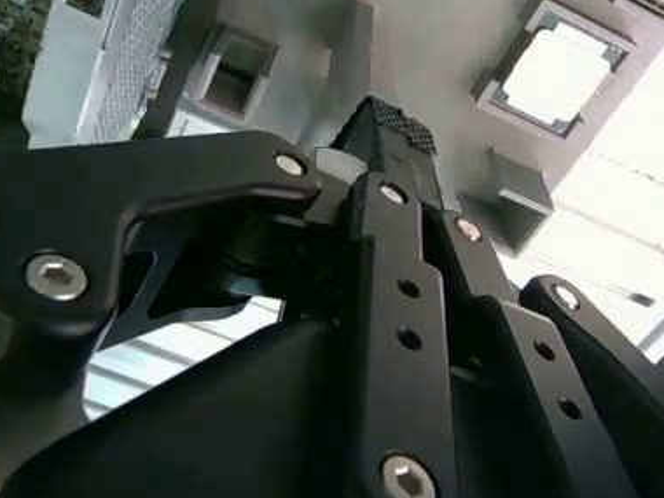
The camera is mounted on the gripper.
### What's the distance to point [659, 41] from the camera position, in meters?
Somewhere near 0.341m.

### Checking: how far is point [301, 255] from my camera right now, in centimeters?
Somewhere near 11.4cm.

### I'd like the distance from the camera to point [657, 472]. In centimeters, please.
Approximately 10.2cm.

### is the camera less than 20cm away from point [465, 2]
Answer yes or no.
No

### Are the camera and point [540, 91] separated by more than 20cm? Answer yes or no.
Yes

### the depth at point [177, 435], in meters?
Its depth is about 0.070m.

